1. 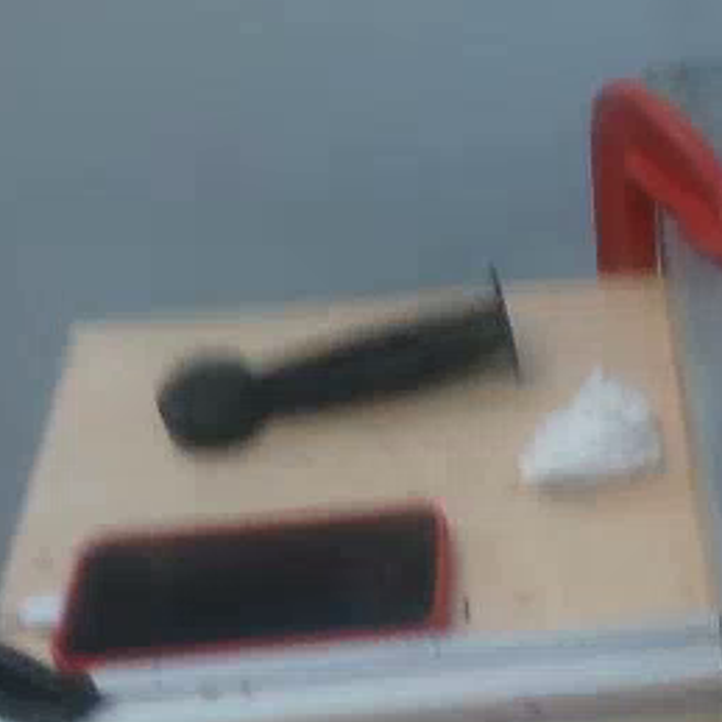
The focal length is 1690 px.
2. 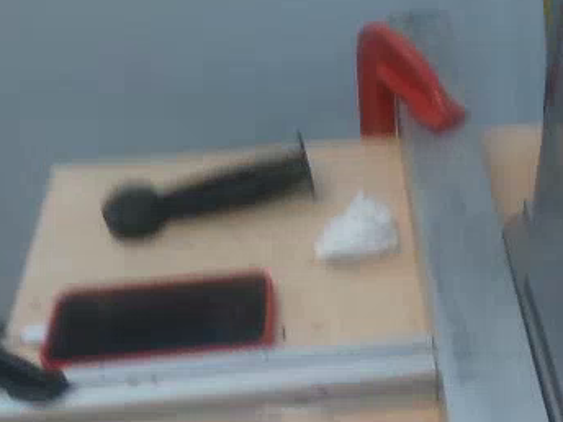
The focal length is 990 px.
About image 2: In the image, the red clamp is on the right.
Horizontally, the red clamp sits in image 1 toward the right.
